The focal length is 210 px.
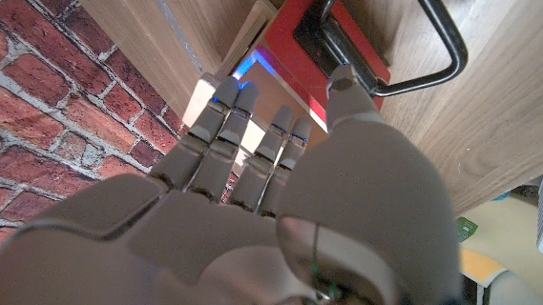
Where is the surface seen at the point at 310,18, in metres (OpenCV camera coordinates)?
(0.026, -0.084, 0.145)

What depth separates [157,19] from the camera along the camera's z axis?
32.2 centimetres

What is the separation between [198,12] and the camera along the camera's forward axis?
0.270m

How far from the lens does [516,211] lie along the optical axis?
1039mm

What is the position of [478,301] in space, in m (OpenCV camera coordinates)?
(1.483, 0.991, 1.575)

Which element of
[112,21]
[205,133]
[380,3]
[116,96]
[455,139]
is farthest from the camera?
[116,96]

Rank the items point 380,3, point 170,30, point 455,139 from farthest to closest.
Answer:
point 170,30, point 455,139, point 380,3

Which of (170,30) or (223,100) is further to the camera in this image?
(170,30)

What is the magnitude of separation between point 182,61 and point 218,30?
14.2 centimetres

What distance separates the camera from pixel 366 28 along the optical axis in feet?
0.617

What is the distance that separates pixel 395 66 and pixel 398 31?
0.104ft

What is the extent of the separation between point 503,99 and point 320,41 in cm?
16.5

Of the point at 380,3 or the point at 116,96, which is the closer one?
the point at 380,3

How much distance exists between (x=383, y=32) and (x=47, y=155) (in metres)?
0.615

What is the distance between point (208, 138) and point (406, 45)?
182 millimetres

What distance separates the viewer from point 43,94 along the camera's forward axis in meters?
0.395

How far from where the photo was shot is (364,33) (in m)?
0.193

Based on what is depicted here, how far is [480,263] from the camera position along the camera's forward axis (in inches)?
58.70

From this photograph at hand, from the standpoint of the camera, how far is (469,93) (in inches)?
7.59

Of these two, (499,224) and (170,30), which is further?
(499,224)

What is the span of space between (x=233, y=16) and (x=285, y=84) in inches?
6.05

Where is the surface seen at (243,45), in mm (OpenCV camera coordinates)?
(-27, -96, 205)

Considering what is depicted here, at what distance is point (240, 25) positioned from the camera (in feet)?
0.829
